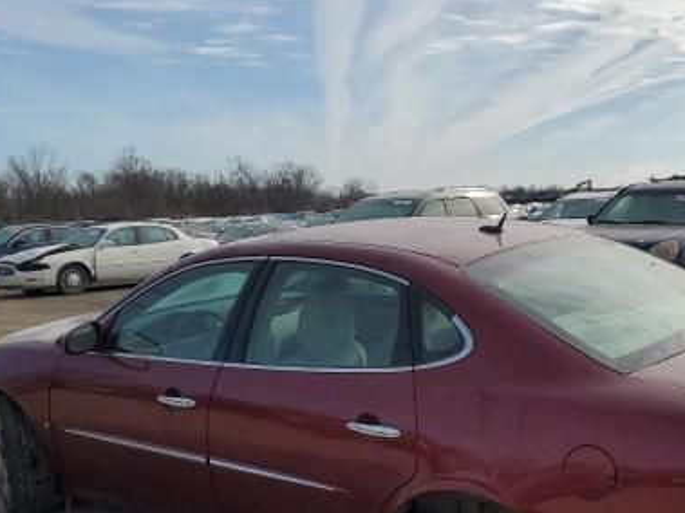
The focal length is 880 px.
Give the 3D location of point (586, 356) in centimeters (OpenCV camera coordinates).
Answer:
(81, 33, 286)

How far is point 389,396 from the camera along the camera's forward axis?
3.15 metres

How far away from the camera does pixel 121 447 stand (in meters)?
4.16

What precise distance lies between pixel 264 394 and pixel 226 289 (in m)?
0.66

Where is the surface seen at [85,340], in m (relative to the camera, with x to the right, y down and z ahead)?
(-1.24, 0.41, 4.35)

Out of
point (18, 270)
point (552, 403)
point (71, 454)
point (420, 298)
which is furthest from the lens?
point (18, 270)

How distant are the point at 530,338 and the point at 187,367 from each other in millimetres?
1651

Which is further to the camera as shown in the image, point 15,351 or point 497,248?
point 15,351

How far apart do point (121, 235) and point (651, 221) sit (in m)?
12.9

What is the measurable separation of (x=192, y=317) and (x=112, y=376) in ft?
1.60

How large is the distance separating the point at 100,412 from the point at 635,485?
2659mm

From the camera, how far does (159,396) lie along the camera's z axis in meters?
3.95

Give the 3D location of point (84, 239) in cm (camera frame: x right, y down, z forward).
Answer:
(-587, -37, 2061)

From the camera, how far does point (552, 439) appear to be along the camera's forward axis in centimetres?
271

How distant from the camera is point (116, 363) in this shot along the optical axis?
4.23m

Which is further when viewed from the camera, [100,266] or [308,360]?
[100,266]

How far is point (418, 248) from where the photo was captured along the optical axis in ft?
11.7

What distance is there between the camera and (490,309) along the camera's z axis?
3.07m

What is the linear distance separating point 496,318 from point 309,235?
4.05 feet

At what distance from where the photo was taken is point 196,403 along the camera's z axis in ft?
12.4

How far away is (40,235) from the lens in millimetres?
24129

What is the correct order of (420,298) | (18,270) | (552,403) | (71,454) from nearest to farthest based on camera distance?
(552,403) < (420,298) < (71,454) < (18,270)
